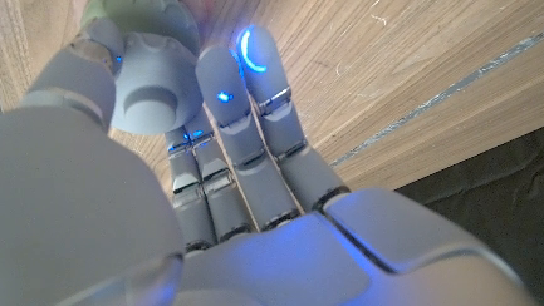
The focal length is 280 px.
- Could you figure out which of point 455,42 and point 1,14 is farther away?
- Point 455,42 sits farther back.
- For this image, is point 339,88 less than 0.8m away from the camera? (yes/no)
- Yes
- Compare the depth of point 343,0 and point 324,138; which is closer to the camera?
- Looks like point 343,0.
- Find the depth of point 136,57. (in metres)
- It's about 0.118m away.
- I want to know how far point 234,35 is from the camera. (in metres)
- The camera is 0.242m from point 234,35.
